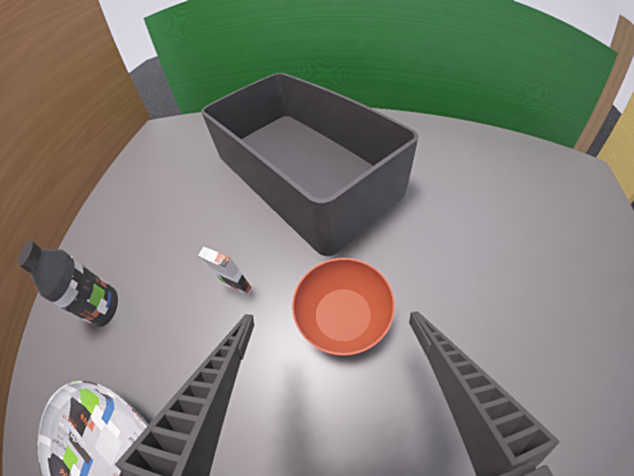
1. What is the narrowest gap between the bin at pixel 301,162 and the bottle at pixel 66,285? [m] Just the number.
0.231
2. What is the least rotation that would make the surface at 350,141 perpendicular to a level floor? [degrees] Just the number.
0
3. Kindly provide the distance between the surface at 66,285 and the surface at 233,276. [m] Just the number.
0.190
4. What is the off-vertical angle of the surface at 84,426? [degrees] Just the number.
90
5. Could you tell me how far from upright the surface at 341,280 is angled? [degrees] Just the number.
37
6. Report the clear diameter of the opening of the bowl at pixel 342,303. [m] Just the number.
0.084
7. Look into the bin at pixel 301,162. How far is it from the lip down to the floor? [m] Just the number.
0.083
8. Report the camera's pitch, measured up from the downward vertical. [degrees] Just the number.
33
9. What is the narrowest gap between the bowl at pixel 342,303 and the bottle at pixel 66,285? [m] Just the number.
0.234
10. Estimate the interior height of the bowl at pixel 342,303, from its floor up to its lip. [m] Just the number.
0.032
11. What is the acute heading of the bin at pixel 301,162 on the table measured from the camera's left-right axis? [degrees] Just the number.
49
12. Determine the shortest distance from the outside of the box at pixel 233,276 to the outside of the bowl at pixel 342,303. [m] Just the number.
0.054
